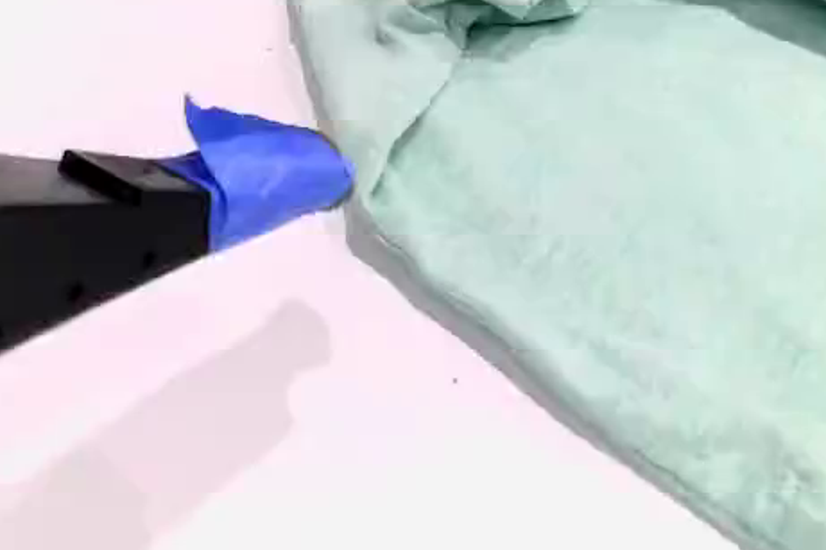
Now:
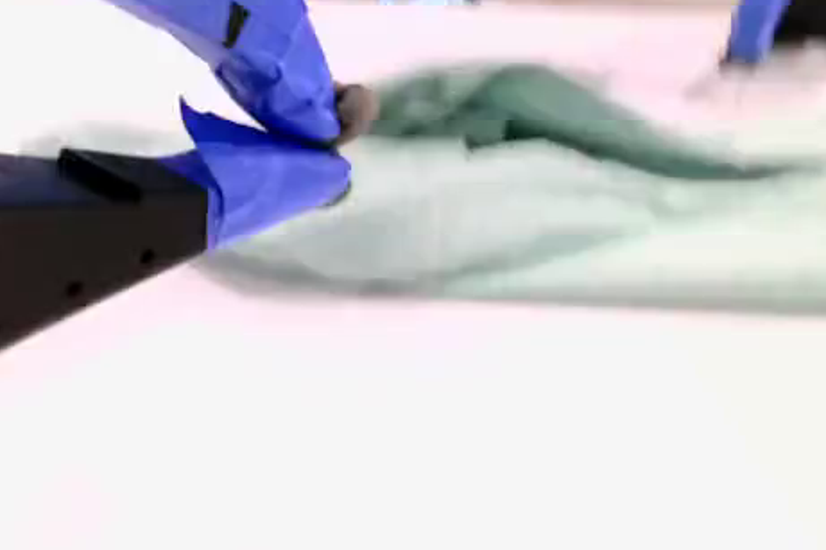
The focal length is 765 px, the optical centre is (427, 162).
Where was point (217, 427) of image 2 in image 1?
[331, 246]
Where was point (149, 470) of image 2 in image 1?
[264, 277]
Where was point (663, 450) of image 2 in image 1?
[791, 365]
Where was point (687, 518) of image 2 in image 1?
[800, 444]
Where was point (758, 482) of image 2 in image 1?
out of view
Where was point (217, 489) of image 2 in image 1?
[325, 310]
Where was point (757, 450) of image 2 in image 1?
out of view
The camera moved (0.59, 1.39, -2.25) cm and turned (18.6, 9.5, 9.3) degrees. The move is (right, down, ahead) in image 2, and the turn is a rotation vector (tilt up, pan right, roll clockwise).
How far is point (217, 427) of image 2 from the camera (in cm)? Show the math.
Same point in image 1: (331, 246)
Lens distortion: too large to triangulate
Estimated depth ≈ 17.3 cm
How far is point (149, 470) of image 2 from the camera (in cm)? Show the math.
Same point in image 1: (264, 277)
Lens distortion: too large to triangulate
Estimated depth ≈ 16.1 cm
